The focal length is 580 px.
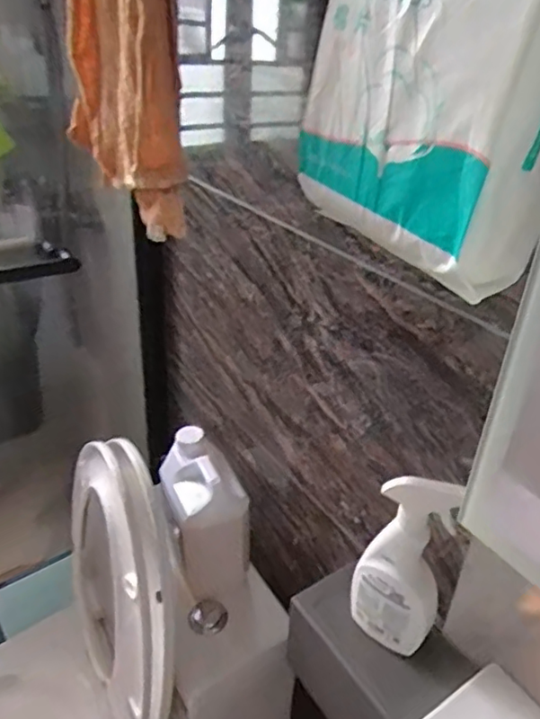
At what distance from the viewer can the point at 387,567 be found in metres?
0.648

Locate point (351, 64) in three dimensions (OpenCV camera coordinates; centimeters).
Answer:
(6.2, -22.4, 43.2)

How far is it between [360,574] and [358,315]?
309mm

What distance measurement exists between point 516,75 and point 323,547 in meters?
0.783

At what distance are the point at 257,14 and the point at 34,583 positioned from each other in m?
2.116

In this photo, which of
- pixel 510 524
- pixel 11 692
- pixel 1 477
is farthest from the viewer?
pixel 1 477

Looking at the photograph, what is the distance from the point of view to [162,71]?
55.6cm

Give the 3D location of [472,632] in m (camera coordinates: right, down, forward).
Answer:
(0.234, 0.314, 0.667)

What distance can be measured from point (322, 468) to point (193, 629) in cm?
31.9

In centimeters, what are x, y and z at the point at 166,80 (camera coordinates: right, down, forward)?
(-10.1, -27.6, 56.8)

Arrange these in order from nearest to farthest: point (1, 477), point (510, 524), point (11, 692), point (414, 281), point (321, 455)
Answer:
point (414, 281)
point (510, 524)
point (321, 455)
point (11, 692)
point (1, 477)

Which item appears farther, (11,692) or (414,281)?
(11,692)

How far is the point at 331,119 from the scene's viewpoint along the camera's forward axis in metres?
0.466

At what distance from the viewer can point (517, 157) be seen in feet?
1.195

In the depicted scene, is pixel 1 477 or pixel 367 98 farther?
pixel 1 477

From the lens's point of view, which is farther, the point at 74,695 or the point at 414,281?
the point at 74,695

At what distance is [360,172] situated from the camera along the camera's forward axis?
0.454 m

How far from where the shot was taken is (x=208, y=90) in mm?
2072

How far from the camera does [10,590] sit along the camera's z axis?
1.245 m

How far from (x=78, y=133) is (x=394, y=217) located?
0.505m

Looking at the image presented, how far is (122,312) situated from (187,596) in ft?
2.807

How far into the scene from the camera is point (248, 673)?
865mm

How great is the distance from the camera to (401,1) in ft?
1.251
